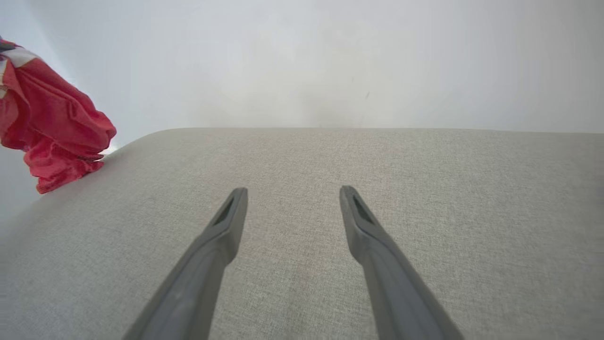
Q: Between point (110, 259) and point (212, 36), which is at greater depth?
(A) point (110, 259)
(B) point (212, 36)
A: B
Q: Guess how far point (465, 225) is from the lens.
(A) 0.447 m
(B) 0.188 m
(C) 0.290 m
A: B
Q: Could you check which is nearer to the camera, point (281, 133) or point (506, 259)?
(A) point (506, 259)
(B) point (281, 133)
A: A
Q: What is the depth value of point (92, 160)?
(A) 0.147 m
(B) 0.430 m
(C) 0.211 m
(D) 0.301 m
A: B
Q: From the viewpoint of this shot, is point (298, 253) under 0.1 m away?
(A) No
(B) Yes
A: A
